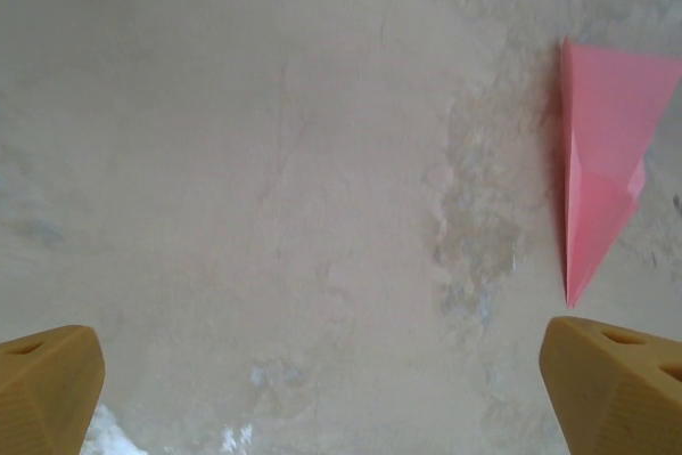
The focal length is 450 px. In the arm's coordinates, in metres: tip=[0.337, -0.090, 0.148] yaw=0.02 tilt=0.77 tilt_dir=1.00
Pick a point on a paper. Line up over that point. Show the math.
Paper: pixel (617, 92)
Where the gripper would land: (181, 289)
Error right in the picture ≈ 0.325 m
Error up in the picture ≈ 0.144 m
Picture right, in the arm's axes = (cos(yaw), sin(yaw)) = (cos(0.02), sin(0.02)) = (1.000, 0.020)
Picture up, in the arm's axes = (-sin(yaw), cos(yaw)) = (-0.020, 1.000)
Move = error right * picture right + error up * picture up = 0.325 * (1.000, 0.020) + 0.144 * (-0.020, 1.000) = (0.322, 0.150) m
Goal = tip + move = (0.337, -0.090) + (0.322, 0.150) = (0.659, 0.060) m
Distance to move = sqrt(0.322^2 + 0.150^2) = 0.355 m
Lined up before moving (within 0.02 m)? 0.355 >= 0.02, so no
